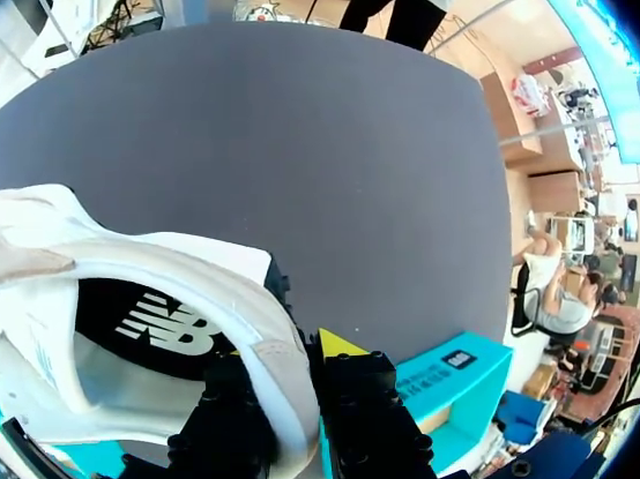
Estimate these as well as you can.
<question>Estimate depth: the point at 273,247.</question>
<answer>Looks like 0.32 m.</answer>
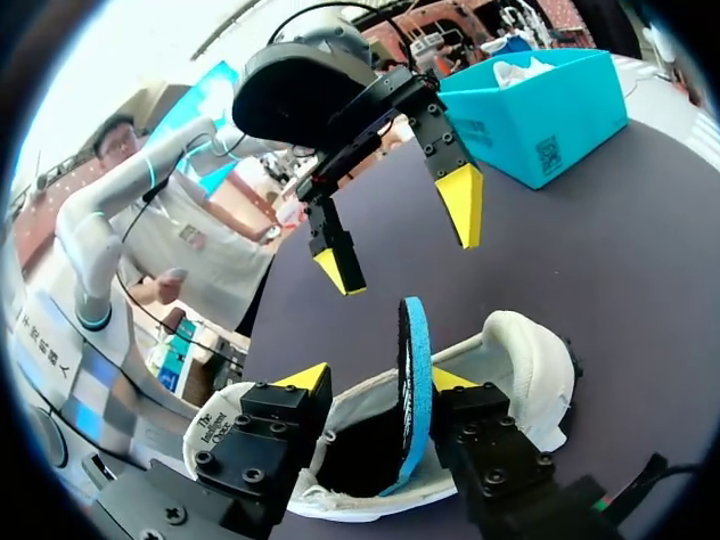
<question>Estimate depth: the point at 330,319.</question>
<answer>Looks like 0.37 m.</answer>
